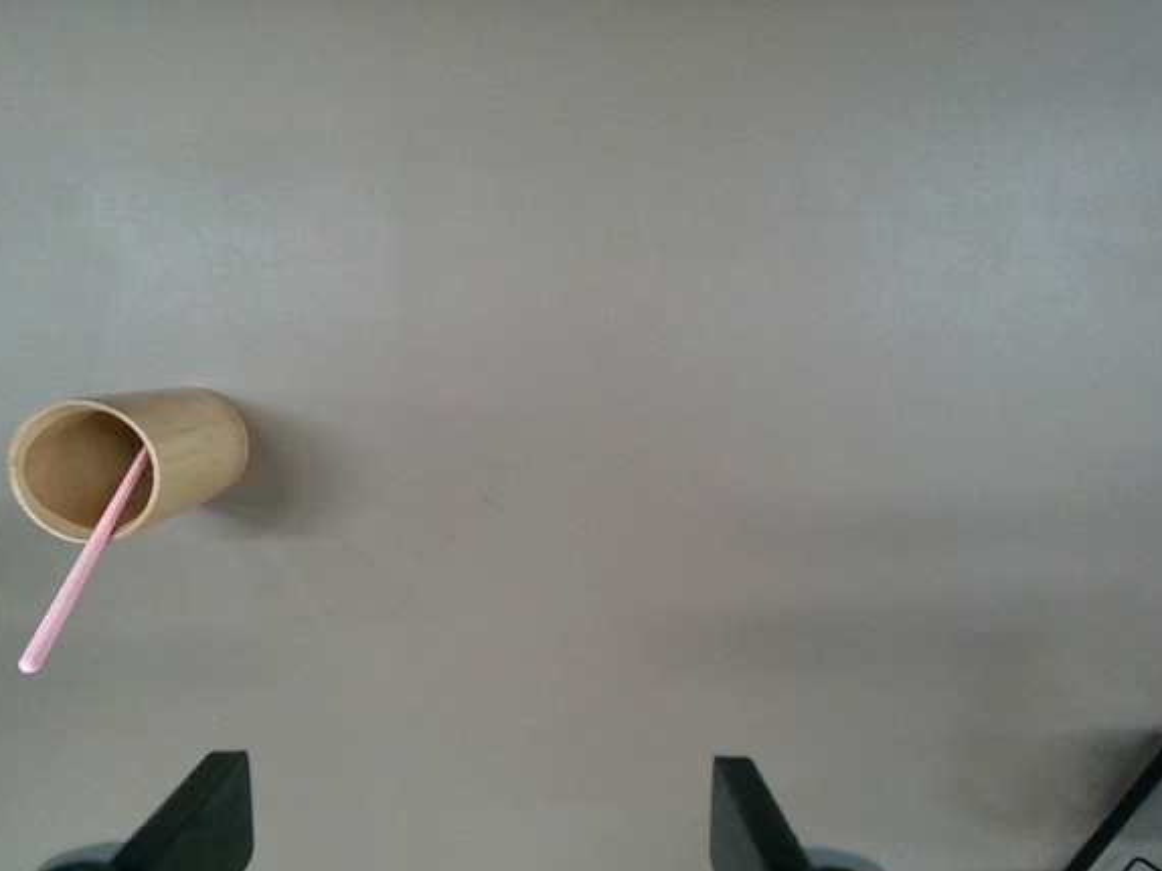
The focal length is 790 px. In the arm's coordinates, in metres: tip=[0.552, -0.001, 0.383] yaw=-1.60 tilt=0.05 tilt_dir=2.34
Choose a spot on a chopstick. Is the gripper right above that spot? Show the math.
Chopstick: at (79, 570)
Spot straight below the gripper: (538, 493)
Error right in the image ~ -0.232 m
Error up in the image ~ -0.013 m
Image right, in the arm's axes = (cos(yaw), sin(yaw)) = (cos(-1.60), sin(-1.60)) = (-0.029, -1.000)
Image up, in the arm's axes = (-sin(yaw), cos(yaw)) = (1.000, -0.029)
Move = error right * image right + error up * image up = -0.232 * (-0.029, -1.000) + (-0.013) * (1.000, -0.029) = (-0.006, 0.232) m
Goal = tip + move = (0.552, -0.001) + (-0.006, 0.232) = (0.546, 0.231) m
Distance to move = sqrt((-0.006)**2 + 0.232**2) = 0.232 m
Lined up (within 0.02 m)? 0.232 >= 0.02, so no
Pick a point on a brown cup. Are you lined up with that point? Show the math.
Brown cup: at (181, 450)
Spot straight below the gripper: (538, 493)
Error right in the image ~ -0.200 m
Error up in the image ~ 0.042 m
Image right, in the arm's axes = (cos(yaw), sin(yaw)) = (cos(-1.60), sin(-1.60)) = (-0.029, -1.000)
Image up, in the arm's axes = (-sin(yaw), cos(yaw)) = (1.000, -0.029)
Move = error right * image right + error up * image up = -0.200 * (-0.029, -1.000) + 0.042 * (1.000, -0.029) = (0.048, 0.199) m
Goal = tip + move = (0.552, -0.001) + (0.048, 0.199) = (0.600, 0.198) m
Distance to move = sqrt(0.048**2 + 0.199**2) = 0.205 m
Lined up (within 0.02 m)? 0.205 >= 0.02, so no
